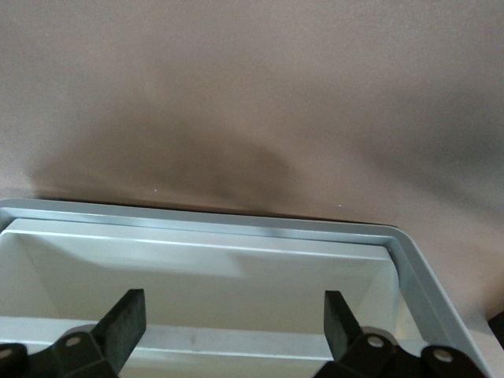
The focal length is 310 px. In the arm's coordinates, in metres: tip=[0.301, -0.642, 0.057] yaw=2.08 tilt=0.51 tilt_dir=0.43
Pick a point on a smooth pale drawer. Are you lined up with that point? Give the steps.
Smooth pale drawer: pixel (235, 275)
Spot straight below the gripper: (235, 307)
Gap right in the image ≈ -0.005 m
Gap up in the image ≈ -0.023 m (measured in the arm's xy plane; from this camera angle, the point appears above the landing spot)
Image right, in the arm's axes = (cos(yaw), sin(yaw)) = (cos(2.08), sin(2.08)) = (-0.487, 0.873)
Image up, in the arm's axes = (-sin(yaw), cos(yaw)) = (-0.873, -0.487)
Move = gap right · image right + gap up · image up = -0.005 · (-0.487, 0.873) + (-0.023) · (-0.873, -0.487) = (0.023, 0.007) m
Goal = tip + move = (0.301, -0.642) + (0.023, 0.007) = (0.324, -0.635) m
Distance to move = √(0.023² + 0.007²) = 0.024 m
Lined up (within 0.02 m)? 0.024 ≥ 0.02, so no
